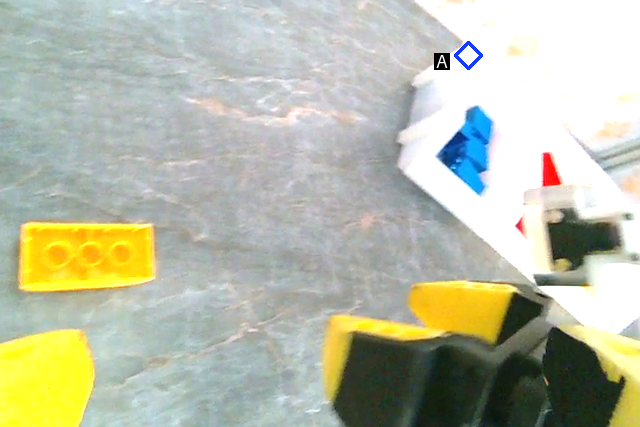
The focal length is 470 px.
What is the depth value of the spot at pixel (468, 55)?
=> Roughly 467 mm from the viewpoint.
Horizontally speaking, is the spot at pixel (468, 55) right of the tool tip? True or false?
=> True
